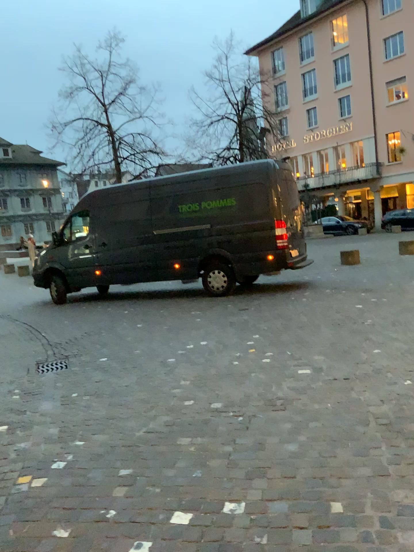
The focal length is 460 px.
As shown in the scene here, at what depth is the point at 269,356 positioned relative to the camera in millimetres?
4867

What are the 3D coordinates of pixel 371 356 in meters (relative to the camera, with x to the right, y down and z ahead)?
(1.59, 0.83, 4.40)

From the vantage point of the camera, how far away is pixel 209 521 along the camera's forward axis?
85.4 inches

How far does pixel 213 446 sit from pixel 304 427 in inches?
24.7

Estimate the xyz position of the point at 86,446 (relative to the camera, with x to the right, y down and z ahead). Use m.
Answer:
(-0.83, 1.22, 3.17)

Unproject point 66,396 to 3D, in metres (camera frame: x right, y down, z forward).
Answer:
(-1.31, 1.20, 4.32)

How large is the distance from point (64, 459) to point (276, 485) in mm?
1429

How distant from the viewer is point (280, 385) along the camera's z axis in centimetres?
392

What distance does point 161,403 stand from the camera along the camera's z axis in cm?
385

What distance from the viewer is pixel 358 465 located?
2.50 metres

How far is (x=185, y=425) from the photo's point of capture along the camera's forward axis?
3.34m

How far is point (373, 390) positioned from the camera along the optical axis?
3543 mm

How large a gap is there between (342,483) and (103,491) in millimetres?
1295

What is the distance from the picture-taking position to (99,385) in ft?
15.0

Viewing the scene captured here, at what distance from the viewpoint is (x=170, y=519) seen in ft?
7.27

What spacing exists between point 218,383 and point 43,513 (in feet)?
6.68
